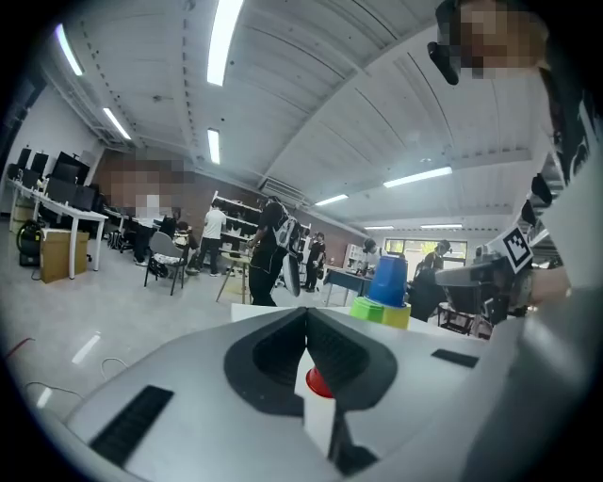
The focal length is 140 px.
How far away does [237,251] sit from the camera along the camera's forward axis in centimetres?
356.2

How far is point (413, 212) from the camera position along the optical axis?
3666mm

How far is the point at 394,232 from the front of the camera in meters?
4.379

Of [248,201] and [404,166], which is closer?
[404,166]

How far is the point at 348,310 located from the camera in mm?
602

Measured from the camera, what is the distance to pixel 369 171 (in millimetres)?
2665

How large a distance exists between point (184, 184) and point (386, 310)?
5036 millimetres

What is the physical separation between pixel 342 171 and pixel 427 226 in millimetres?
3142

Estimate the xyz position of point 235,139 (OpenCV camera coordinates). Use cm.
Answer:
(-144.1, -211.3, 244.0)

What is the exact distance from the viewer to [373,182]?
2937mm

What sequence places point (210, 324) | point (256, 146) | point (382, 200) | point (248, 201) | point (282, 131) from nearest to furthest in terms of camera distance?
point (210, 324) < point (282, 131) < point (256, 146) < point (382, 200) < point (248, 201)

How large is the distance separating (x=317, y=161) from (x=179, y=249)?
9.593 feet

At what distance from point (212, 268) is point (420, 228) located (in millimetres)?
6093

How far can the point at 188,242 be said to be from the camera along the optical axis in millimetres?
2099

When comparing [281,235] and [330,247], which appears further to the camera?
[330,247]

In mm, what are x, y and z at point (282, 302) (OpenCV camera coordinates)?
(-415, 1171, 2548)

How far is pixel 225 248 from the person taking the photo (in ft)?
11.204
